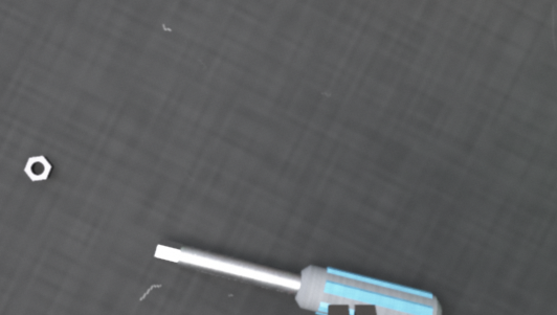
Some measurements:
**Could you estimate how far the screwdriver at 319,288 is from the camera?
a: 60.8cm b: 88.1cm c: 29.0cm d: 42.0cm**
c

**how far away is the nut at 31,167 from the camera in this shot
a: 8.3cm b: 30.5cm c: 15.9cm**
b

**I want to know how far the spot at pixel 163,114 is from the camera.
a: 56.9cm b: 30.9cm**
b

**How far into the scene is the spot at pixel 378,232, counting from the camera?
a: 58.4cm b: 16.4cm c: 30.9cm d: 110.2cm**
c

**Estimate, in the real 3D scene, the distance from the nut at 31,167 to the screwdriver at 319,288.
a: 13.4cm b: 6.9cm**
a

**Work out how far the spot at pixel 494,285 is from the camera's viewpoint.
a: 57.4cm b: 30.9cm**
b

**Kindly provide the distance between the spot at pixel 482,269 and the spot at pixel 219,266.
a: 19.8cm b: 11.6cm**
b

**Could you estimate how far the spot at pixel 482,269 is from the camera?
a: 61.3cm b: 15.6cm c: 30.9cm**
c

